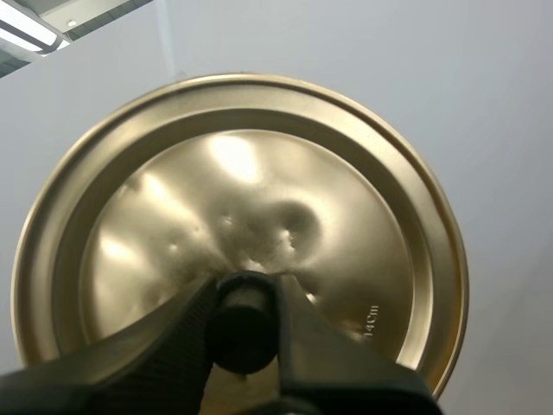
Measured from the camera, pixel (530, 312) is 44.0 centimeters away.
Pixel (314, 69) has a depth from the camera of 37.0 centimeters.
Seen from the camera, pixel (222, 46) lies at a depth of 36.9 centimeters.
